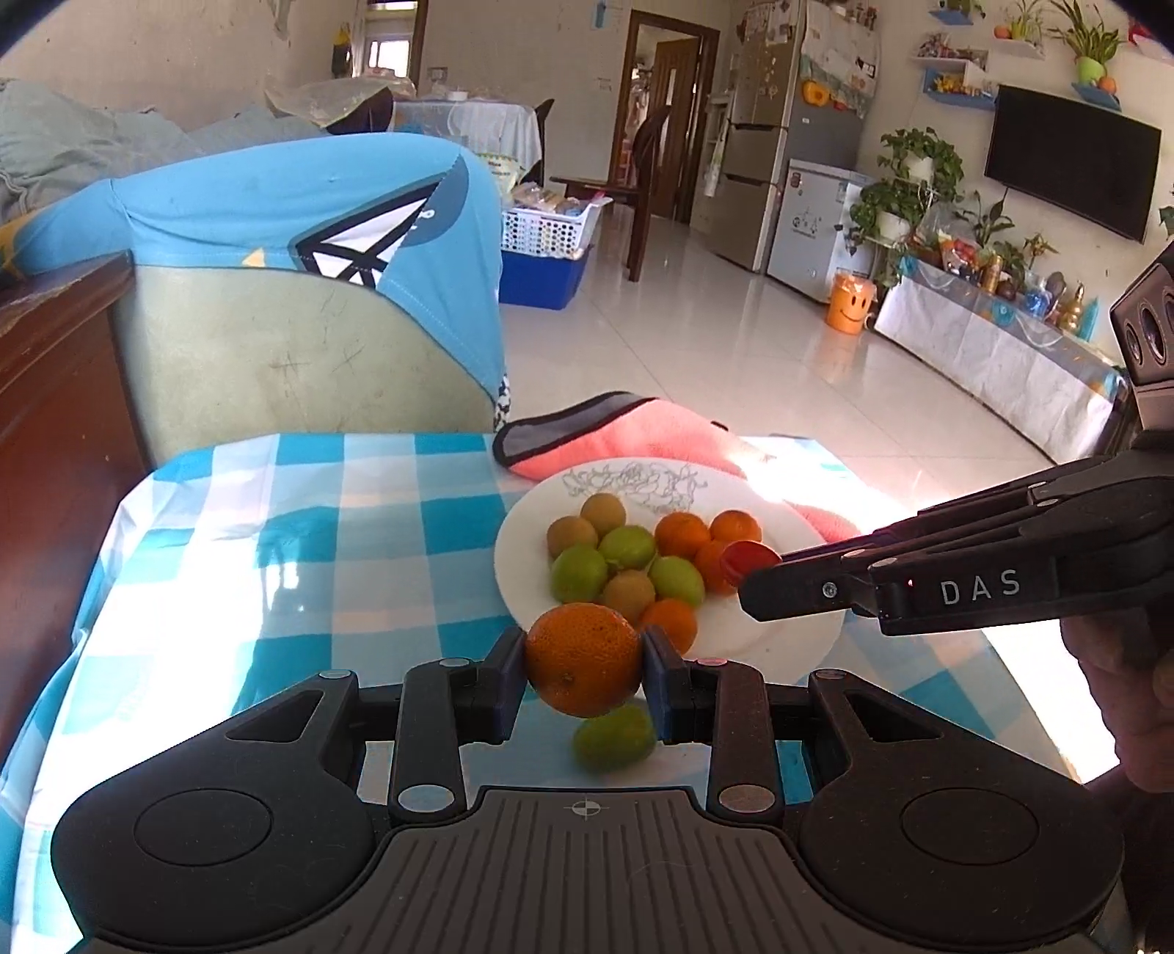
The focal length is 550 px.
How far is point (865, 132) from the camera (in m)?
2.297
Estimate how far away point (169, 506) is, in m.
0.321
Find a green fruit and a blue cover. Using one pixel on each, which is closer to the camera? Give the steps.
Green fruit: pixel (674, 577), depth ≈ 28.1 cm
Blue cover: pixel (393, 213), depth ≈ 32.5 cm
Compare the depths: 28.1 < 32.5
Closer: green fruit
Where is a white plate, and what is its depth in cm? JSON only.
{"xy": [654, 488], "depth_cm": 37.6}
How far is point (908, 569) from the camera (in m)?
0.115
